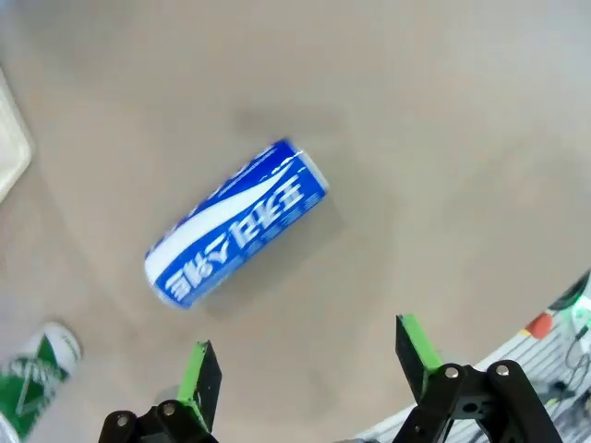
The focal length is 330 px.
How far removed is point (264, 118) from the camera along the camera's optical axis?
0.243 metres

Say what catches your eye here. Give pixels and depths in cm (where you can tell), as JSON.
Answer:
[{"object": "blue can", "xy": [235, 224], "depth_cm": 20.6}, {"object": "green can", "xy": [32, 382]}]

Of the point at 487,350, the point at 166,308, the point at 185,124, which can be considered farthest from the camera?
the point at 487,350

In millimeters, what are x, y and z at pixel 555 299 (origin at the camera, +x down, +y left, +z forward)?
(72, -303, 314)

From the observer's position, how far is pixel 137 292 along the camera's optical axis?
26.5 centimetres

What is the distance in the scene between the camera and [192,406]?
0.097 meters

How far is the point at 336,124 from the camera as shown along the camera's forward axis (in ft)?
0.817

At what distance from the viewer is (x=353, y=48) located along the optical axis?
23.5 cm

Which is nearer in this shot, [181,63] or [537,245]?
[181,63]

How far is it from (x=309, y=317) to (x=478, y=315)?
6.91 inches

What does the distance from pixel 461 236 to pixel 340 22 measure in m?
0.214

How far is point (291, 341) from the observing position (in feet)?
0.948

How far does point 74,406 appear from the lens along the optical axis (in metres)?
0.288

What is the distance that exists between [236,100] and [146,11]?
0.118 m

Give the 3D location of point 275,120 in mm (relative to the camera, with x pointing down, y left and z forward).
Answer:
(-92, 21, 244)

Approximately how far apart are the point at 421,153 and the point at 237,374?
0.257 metres

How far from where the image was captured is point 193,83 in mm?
231

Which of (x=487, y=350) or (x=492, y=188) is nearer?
(x=492, y=188)
